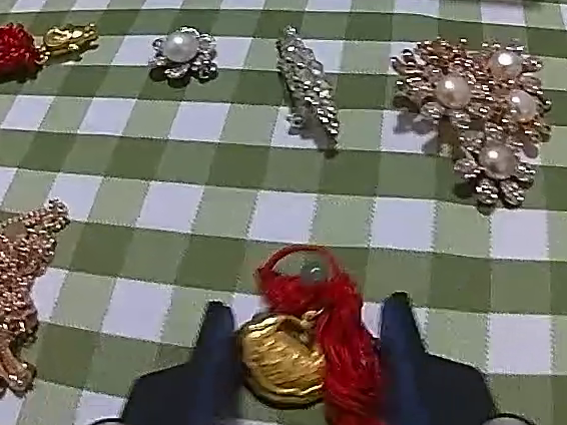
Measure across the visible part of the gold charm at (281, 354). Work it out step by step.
Real size ≈ 2.0 cm
Edge pixels: (276, 313), (288, 407)
Size in pixels = √((288 − 276)² + (407 − 313)²) = 95 px
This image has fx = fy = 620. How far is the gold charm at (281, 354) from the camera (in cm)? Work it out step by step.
Distance = focal length × real size / size in pixels = 620 × 2.0 / 95 = 13.1 cm
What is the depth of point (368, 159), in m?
0.16
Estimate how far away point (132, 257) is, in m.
0.15
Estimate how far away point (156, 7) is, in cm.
20.8
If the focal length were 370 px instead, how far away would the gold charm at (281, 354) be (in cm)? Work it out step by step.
Distance = focal length × real size / size in pixels = 370 × 2.0 / 95 = 7.8 cm
